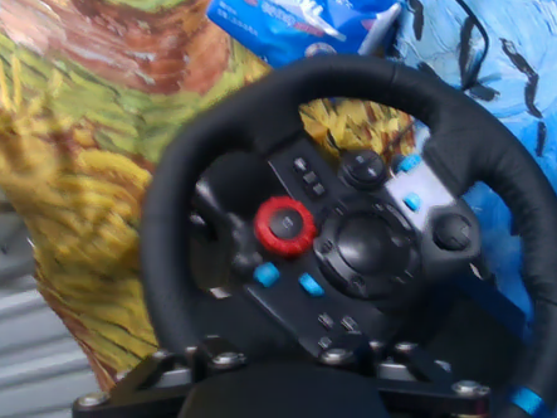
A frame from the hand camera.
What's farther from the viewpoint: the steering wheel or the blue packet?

the blue packet

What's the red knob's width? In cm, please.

4cm

